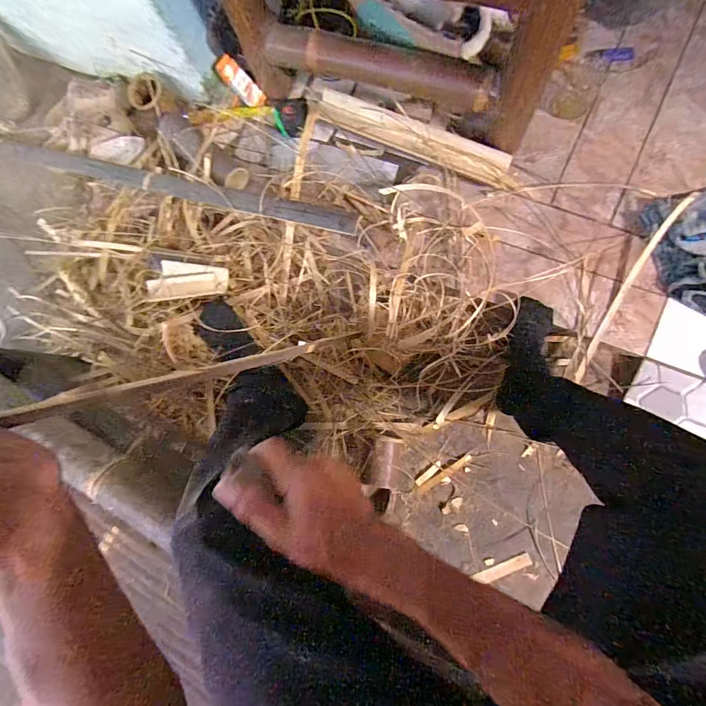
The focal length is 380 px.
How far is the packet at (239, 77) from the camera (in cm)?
87.5
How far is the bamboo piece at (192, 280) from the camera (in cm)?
81.6
